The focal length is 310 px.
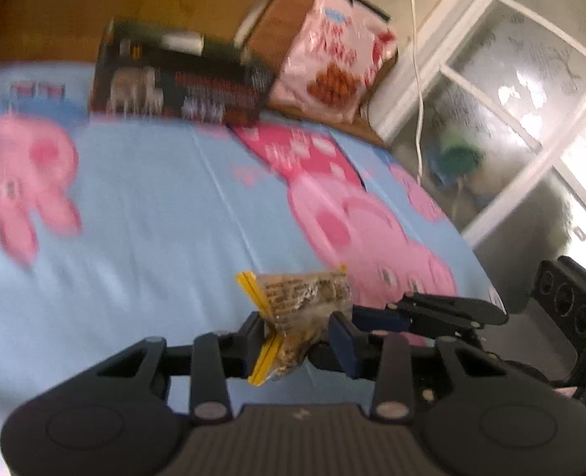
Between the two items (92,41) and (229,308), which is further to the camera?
(92,41)

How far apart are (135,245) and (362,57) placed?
49.2cm

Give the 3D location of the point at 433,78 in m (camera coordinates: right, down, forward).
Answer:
(0.339, -0.393, 0.617)

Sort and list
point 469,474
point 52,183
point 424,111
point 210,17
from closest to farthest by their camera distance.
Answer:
point 469,474
point 52,183
point 210,17
point 424,111

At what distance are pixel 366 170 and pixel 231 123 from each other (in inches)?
8.50

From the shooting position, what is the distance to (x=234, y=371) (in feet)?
0.309

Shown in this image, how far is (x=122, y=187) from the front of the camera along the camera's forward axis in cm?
19.8

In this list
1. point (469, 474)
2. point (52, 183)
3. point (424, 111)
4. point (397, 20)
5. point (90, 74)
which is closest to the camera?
point (469, 474)

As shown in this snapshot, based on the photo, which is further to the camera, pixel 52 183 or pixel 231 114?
pixel 231 114

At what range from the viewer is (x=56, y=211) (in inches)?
6.08

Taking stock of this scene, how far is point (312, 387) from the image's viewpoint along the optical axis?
0.555ft

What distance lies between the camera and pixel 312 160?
37.4 centimetres

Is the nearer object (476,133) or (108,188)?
(108,188)

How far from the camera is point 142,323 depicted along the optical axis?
0.145 meters

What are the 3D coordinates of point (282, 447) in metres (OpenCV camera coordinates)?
(-0.002, 0.038, 0.047)

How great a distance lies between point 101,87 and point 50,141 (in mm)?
73

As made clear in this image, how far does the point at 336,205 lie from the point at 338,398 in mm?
205

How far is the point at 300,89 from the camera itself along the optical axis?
1.591 ft

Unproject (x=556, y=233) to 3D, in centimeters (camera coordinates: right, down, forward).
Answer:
(50.7, -1.3, 42.8)

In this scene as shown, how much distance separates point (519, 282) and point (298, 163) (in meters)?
0.501

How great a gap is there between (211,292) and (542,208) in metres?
0.596

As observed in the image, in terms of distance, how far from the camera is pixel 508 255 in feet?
1.648

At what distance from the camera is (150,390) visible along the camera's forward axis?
0.209ft
